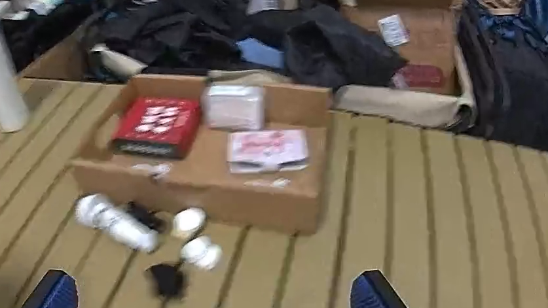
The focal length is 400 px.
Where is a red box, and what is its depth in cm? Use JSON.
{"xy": [157, 125], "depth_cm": 57.6}
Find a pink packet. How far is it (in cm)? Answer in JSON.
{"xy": [269, 147], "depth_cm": 54.7}
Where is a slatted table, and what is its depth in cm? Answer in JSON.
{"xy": [418, 278], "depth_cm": 40.3}
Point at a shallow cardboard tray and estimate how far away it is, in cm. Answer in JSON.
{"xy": [209, 186], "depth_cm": 44.3}
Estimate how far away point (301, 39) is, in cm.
63.6
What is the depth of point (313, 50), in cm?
63.1
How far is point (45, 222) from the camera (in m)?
0.509
